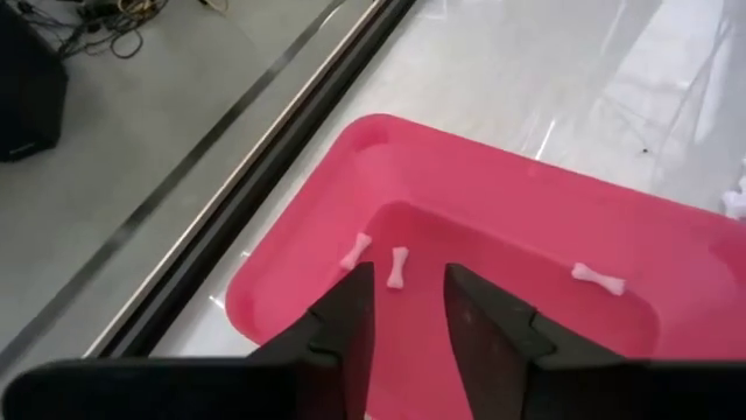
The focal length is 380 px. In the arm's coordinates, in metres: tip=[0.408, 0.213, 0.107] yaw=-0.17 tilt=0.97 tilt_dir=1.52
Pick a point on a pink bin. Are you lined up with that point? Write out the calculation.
Pink bin: pixel (487, 210)
Spot straight below the gripper: (430, 364)
Error right in the image: about 0.038 m
Error up in the image: about 0.074 m
Image right, in the arm's axes = (cos(yaw), sin(yaw)) = (cos(-0.17), sin(-0.17)) = (0.986, -0.169)
Image up, in the arm's axes = (-sin(yaw), cos(yaw)) = (0.169, 0.986)
Move = error right * image right + error up * image up = 0.038 * (0.986, -0.169) + 0.074 * (0.169, 0.986) = (0.050, 0.067) m
Goal = tip + move = (0.408, 0.213) + (0.050, 0.067) = (0.458, 0.280) m
Length of the move = sqrt(0.050^2 + 0.067^2) = 0.084 m
Lined up (within 0.02 m)? 0.084 >= 0.02, so no
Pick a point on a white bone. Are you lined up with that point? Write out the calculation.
White bone: pixel (612, 284)
Spot straight below the gripper: (430, 364)
Error right in the image: about 0.097 m
Error up in the image: about 0.035 m
Image right, in the arm's axes = (cos(yaw), sin(yaw)) = (cos(-0.17), sin(-0.17)) = (0.986, -0.169)
Image up, in the arm's axes = (-sin(yaw), cos(yaw)) = (0.169, 0.986)
Move = error right * image right + error up * image up = 0.097 * (0.986, -0.169) + 0.035 * (0.169, 0.986) = (0.102, 0.018) m
Goal = tip + move = (0.408, 0.213) + (0.102, 0.018) = (0.510, 0.231) m
Length of the move = sqrt(0.102^2 + 0.018^2) = 0.104 m
Lined up (within 0.02 m)? 0.104 >= 0.02, so no
